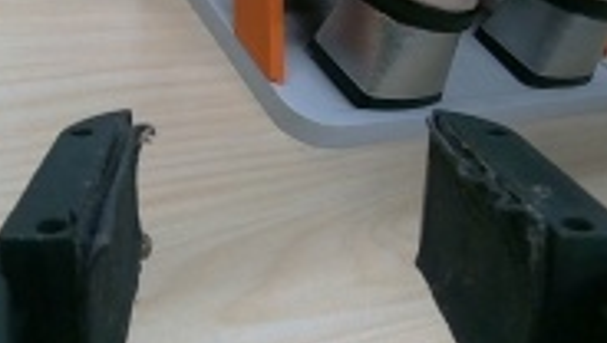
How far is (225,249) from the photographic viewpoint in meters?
0.247

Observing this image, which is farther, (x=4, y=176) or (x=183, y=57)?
(x=183, y=57)

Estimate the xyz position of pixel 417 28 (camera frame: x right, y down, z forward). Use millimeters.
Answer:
(46, -60, 299)

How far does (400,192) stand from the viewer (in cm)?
30.4

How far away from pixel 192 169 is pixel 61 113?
5.5 centimetres

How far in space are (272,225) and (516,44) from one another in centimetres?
19.3

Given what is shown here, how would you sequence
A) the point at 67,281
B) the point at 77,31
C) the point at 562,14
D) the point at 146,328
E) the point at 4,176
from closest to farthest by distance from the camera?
the point at 67,281 → the point at 146,328 → the point at 4,176 → the point at 77,31 → the point at 562,14

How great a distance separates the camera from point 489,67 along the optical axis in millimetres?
388

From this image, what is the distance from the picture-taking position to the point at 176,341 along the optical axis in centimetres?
21.4

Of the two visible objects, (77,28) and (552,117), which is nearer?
(77,28)

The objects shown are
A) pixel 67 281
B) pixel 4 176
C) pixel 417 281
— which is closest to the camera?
pixel 67 281

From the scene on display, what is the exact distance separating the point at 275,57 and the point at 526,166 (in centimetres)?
22.8

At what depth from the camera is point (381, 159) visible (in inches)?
12.42

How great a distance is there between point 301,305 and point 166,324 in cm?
4.7

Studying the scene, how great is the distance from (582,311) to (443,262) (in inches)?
0.97

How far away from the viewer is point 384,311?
0.828 feet

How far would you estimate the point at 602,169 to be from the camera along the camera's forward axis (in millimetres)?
372

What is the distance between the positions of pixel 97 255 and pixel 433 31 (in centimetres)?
24.5

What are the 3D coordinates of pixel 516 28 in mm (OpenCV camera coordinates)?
(110, -76, 384)

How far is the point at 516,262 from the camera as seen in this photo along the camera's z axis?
8.0 centimetres

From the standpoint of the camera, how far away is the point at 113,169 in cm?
8.8

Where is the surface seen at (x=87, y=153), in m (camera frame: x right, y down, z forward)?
(-0.027, -0.002, 0.088)

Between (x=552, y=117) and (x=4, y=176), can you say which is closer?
(x=4, y=176)
